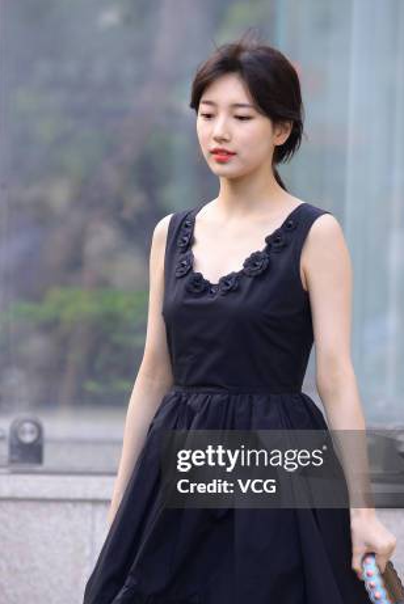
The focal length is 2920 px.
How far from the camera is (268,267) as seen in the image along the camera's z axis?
696cm

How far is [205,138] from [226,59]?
0.20 meters

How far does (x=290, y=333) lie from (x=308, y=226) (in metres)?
0.26

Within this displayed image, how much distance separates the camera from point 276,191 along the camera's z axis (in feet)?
23.7

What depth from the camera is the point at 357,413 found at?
6850 millimetres

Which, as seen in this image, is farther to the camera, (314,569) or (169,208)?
(169,208)

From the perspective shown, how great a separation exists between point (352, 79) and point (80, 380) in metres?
1.69

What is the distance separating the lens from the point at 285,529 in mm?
6790

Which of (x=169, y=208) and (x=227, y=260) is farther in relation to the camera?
(x=169, y=208)

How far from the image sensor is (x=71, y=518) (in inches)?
421

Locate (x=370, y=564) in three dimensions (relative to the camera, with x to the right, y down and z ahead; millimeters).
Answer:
(392, 610, 6780)

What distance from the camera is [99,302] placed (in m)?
12.3

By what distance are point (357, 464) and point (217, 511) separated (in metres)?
0.35

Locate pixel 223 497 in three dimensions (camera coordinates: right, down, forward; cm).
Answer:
(5, 46, 692)

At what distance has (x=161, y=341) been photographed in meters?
7.41

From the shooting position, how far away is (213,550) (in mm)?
6869

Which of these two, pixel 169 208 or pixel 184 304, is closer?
pixel 184 304

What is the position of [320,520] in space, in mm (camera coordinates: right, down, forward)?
(279, 515, 6860)

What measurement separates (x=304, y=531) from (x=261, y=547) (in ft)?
0.38

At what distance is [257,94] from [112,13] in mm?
5287

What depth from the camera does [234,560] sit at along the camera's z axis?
676 cm
